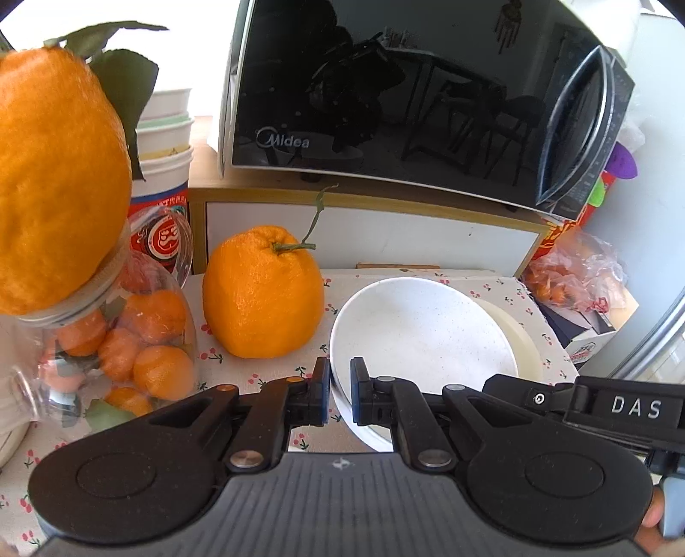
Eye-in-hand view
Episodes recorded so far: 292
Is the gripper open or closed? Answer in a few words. Slightly open.
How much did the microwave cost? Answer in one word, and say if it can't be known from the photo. Unknown
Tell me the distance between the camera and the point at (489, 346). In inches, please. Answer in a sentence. The estimated depth of the point at (489, 346) from the camera is 6.9 in.
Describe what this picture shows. A black gripper reaches over a table with a patterned cloth, where there are orange citrus fruits, a clear container of smaller oranges and a white round dish, with a Midea microwave behind them.
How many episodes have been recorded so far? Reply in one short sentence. So far, 292 episodes have been recorded.
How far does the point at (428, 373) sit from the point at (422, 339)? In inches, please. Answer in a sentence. The direct distance between the point at (422, 339) and the point at (428, 373) works out to 0.9 in.
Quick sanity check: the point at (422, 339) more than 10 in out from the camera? no
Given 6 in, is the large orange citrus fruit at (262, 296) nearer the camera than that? no
